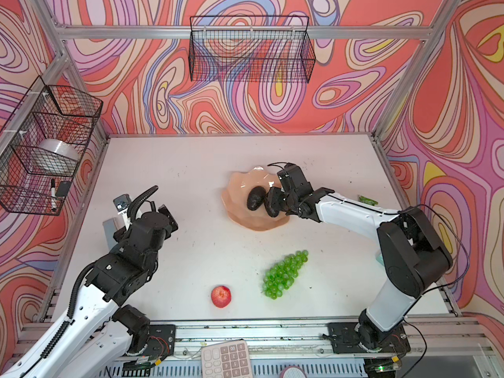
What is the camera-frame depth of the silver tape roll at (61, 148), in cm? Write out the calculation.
Edges: (41, 140), (81, 155)
True size: about 10.7 cm
Size in pixels = sqrt((81 - 41)^2 + (155 - 140)^2) = 43 px
Focal length: about 290 px
Depth = focal length * true size / size in pixels = 290 * 10.7 / 43 = 72.2 cm
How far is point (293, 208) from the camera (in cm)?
77.4
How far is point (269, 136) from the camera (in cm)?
126.7
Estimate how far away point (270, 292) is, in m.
0.792
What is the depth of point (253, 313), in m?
0.801
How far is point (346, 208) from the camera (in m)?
0.603
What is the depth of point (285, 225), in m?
0.906
